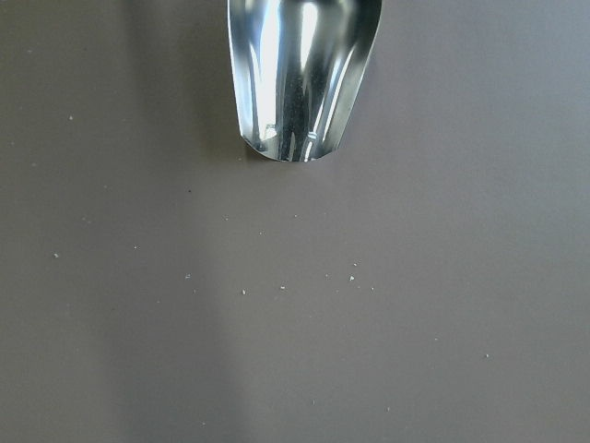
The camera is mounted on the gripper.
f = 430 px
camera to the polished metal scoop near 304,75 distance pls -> The polished metal scoop near 304,75 sits about 287 mm away.
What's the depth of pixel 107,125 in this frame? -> 305 mm or so.
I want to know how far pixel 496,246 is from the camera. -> The depth is 325 mm.
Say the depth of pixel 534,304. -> Looks like 330 mm.
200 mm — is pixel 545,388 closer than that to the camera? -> no
